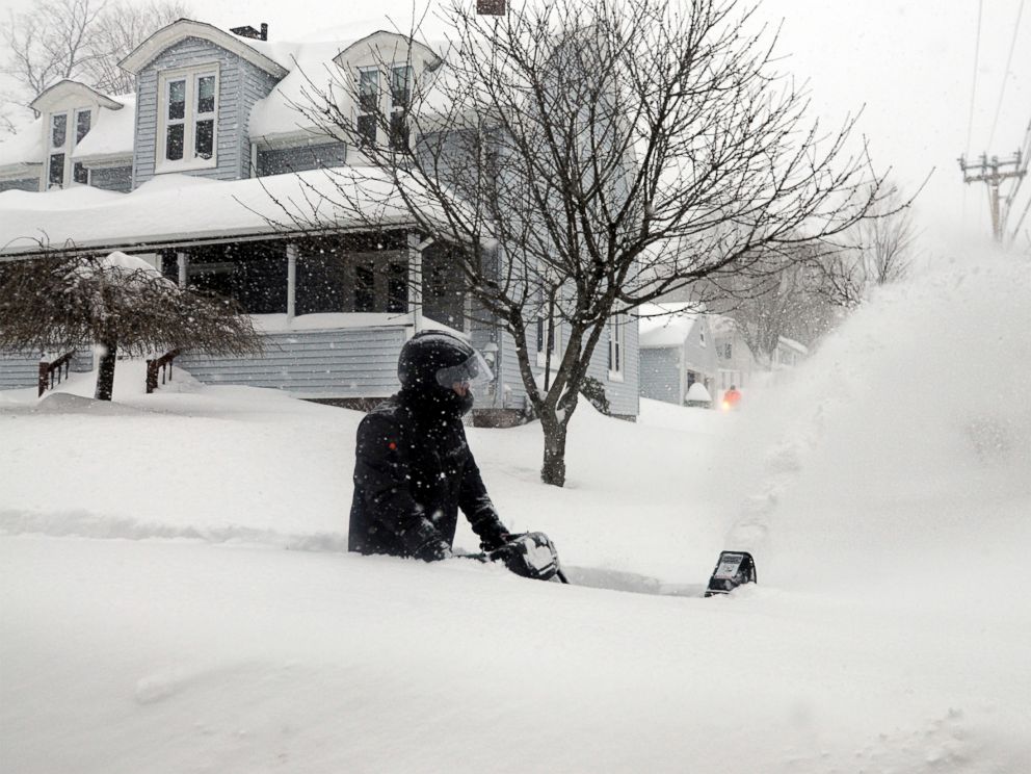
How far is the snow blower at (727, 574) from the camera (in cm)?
317.2
